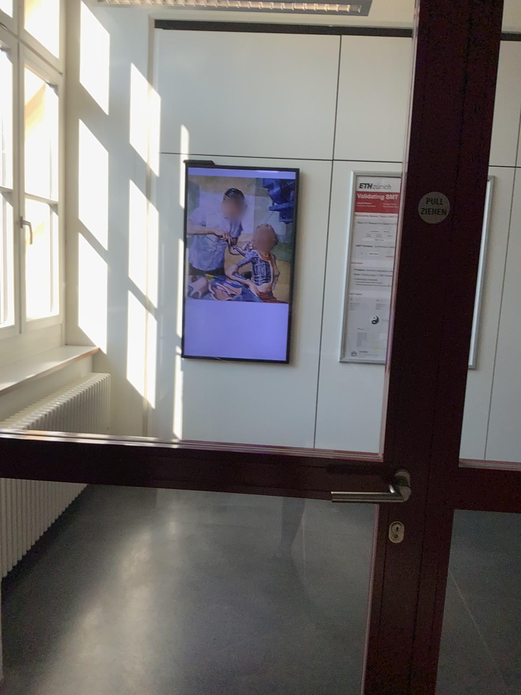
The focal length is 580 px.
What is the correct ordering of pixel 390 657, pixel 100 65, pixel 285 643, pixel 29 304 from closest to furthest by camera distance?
pixel 390 657, pixel 285 643, pixel 29 304, pixel 100 65

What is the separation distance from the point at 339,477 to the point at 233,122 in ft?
10.00

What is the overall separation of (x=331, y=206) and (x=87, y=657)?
9.21 ft

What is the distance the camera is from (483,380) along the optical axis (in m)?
3.84

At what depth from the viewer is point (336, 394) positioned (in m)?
3.91

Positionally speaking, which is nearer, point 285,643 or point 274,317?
point 285,643

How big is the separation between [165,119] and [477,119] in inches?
118

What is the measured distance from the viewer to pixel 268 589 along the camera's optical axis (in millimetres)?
2672

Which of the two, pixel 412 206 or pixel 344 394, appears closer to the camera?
pixel 412 206

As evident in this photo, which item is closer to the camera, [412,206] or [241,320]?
[412,206]

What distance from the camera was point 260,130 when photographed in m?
3.69

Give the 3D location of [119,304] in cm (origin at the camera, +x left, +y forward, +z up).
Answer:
(95, 389, 28)

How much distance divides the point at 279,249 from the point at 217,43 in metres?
1.33

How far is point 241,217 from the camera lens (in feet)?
12.3

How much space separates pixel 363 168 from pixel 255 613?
2660 millimetres

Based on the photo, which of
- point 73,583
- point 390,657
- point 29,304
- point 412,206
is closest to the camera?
point 412,206

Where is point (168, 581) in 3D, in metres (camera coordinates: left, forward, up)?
(0.43, 2.69, -1.09)

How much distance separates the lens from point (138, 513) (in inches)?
133

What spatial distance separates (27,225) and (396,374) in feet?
8.65

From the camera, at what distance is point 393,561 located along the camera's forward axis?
123cm

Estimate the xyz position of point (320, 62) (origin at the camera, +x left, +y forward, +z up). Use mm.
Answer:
(-364, 3613, 1760)

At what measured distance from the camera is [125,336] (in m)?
3.92

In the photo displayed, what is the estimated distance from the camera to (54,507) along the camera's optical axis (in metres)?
2.77
